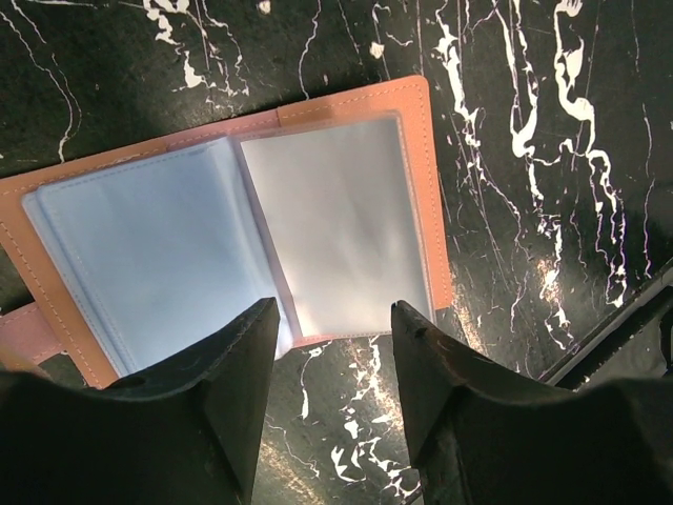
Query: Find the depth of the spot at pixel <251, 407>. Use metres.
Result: 0.109 metres
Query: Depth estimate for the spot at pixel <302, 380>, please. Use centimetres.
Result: 20.6 centimetres
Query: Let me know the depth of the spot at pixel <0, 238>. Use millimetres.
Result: 131 millimetres
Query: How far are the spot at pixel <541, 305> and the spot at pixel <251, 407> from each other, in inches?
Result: 9.1 inches
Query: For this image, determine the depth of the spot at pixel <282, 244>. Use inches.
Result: 6.5 inches
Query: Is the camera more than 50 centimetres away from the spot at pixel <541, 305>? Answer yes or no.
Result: no
